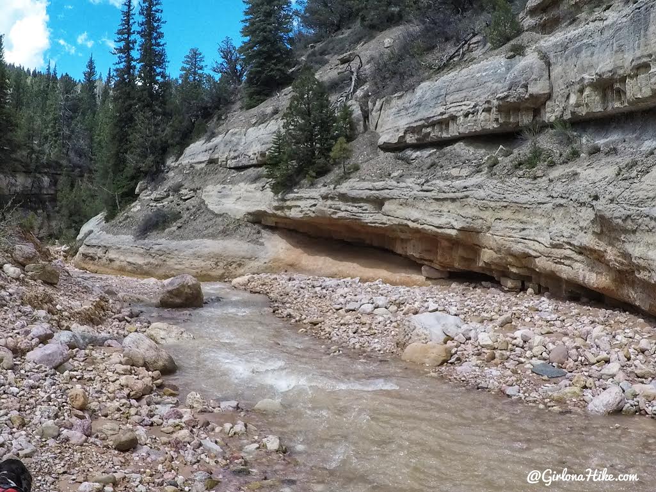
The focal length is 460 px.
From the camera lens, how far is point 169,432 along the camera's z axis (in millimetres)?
5148

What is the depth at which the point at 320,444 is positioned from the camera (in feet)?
18.0

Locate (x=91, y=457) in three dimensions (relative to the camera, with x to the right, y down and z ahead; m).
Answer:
(-2.16, 1.94, 4.21)

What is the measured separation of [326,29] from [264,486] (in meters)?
36.6

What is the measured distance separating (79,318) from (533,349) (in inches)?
327

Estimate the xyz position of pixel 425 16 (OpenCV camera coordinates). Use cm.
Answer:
(479, -1127, 2261)

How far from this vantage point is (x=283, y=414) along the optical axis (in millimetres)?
6262

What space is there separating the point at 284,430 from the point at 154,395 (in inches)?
70.5

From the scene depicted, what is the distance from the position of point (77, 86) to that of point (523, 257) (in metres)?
88.1

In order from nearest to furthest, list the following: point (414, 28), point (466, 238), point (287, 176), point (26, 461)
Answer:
point (26, 461), point (466, 238), point (287, 176), point (414, 28)

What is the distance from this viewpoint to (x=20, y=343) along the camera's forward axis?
6.01 metres

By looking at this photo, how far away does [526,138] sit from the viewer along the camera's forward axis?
13.3 metres

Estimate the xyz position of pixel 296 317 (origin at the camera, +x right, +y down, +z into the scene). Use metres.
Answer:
(-0.84, 1.89, 12.11)

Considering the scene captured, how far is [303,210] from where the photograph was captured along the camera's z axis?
58.4ft

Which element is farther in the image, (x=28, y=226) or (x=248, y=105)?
(x=248, y=105)

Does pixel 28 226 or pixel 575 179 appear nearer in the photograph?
pixel 575 179

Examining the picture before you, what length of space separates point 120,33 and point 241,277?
961 inches

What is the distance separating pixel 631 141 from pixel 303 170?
38.1 ft

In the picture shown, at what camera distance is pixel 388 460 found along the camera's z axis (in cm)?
513

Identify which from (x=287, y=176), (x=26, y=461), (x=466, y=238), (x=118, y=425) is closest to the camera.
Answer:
(x=26, y=461)

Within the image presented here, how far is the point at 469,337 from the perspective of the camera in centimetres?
901

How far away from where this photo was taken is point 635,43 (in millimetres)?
9633
